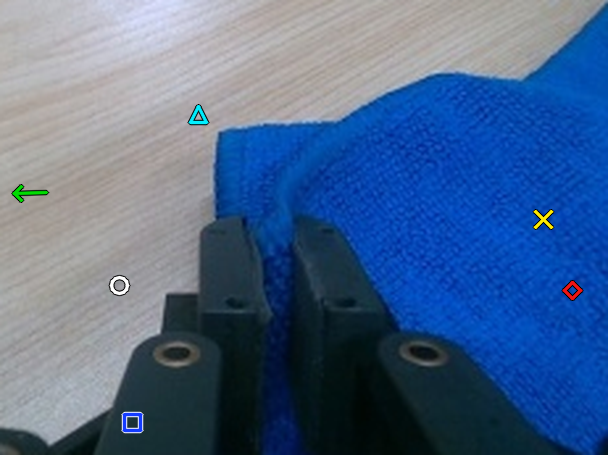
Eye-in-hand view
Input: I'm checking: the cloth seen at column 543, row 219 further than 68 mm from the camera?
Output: yes
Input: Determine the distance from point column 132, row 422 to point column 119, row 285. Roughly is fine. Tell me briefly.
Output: Approximately 80 mm.
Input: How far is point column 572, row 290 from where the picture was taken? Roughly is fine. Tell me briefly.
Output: Roughly 138 mm from the viewpoint.
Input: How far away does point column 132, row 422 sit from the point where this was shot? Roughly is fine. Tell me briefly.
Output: 57 mm, roughly.
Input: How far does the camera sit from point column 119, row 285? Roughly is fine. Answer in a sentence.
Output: It's about 132 mm away.
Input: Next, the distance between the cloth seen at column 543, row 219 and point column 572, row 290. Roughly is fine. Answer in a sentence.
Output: They're about 20 mm apart.
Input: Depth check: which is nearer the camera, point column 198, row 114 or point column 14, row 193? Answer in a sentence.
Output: Pretty sure it's point column 14, row 193.
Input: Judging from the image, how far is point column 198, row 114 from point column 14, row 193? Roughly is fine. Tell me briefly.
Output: Around 56 mm, point to point.
